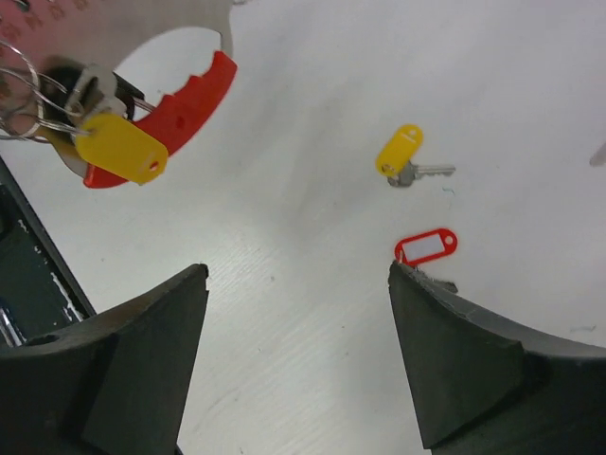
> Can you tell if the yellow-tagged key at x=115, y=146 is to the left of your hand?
yes
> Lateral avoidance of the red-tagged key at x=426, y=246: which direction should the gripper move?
left
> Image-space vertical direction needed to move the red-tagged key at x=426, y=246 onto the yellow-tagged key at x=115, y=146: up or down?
up
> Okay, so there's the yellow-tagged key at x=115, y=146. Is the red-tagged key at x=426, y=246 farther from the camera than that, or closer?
farther
